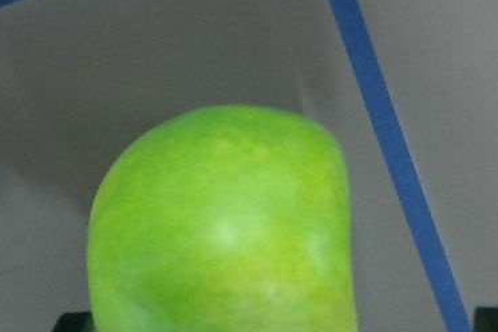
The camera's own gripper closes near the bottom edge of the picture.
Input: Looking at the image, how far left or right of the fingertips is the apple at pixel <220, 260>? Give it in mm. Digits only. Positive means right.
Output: -15
